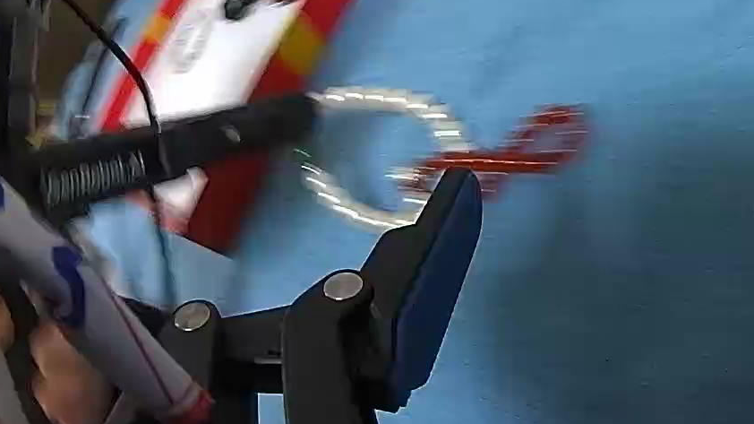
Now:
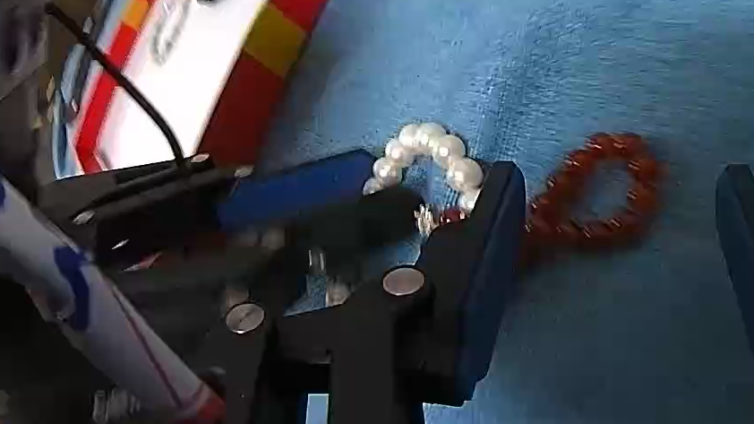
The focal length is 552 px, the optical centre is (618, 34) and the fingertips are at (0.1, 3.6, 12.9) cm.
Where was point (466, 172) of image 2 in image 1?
[449, 131]
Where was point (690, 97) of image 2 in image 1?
[615, 75]
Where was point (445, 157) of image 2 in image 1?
[436, 121]
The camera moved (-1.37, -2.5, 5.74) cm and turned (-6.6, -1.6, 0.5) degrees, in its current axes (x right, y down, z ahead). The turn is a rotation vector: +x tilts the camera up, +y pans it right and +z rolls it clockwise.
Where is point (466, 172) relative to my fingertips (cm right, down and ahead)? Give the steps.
Same point in image 1: (449, 131)
Lens distortion: small
With the camera's turn undone = (449, 131) rotated by (6.6, 1.6, -0.5) degrees = (468, 67)
Disparity in y = 67 - 172 = -105 px
Pixels from centre = 67 - 34 = 33 px
Depth = (focal length * move down - pixels from centre * move ahead) / disparity = (552 * (-2.5) - 33 * 5.74) / (-105) = (-1380 - 189.42) / (-105) = -1569.42 / (-105) = 14.9 cm
Right of the camera ≈ -4.3 cm
Down from the camera ≈ 3.9 cm
Offset = (right, down, depth) - fingertips = (-4.3, 3.9, 14.9) - (0.1, 3.6, 12.9) = (-4.4, 0.3, 2.0) cm
Would the fingertips close on that exact spot? no
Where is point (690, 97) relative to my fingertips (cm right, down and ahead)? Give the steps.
Same point in image 1: (615, 75)
Lens distortion: small
With the camera's turn undone = (615, 75) rotated by (6.6, 1.6, -0.5) degrees = (631, 11)
Disparity in y = 11 - 97 = -86 px
Pixels from centre = 11 - 34 = -23 px
Depth = (focal length * move down - pixels from centre * move ahead) / disparity = (552 * (-2.5) - (-23) * 5.74) / (-86) = (-1380 - (-132.02)) / (-86) = -1247.98 / (-86) = 14.5 cm
Right of the camera = (x - centre x) * depth / focal length = (690 - 618) * 14.5 / 552 = 1.9 cm
Down from the camera = (y - centre y) * depth / focal length = (97 - 34) * 14.5 / 552 = 1.7 cm
Offset = (right, down, depth) - fingertips = (1.9, 1.7, 14.5) - (0.1, 3.6, 12.9) = (1.8, -1.9, 1.6) cm
Would the fingertips close on that exact spot? no
